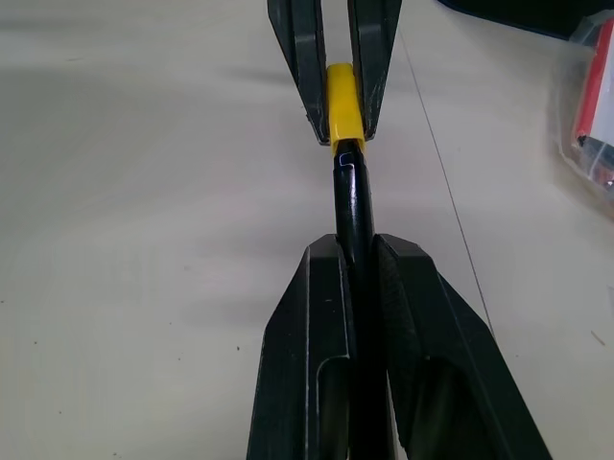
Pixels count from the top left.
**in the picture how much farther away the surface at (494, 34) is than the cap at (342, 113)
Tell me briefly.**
Around 30 centimeters deeper.

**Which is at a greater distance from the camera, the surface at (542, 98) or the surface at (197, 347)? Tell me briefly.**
Probably the surface at (542, 98).

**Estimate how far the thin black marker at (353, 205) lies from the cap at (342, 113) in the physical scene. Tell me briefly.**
Roughly 3 centimeters in a straight line.

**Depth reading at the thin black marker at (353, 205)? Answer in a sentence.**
That's 9 centimeters.

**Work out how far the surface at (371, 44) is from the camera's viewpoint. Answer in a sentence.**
The depth is 11 centimeters.

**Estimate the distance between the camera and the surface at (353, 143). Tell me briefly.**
Maybe 10 centimeters.

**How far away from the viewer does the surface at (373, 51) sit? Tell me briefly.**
About 11 centimeters from the camera.

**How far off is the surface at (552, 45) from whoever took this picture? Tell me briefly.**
Depth: 41 centimeters.

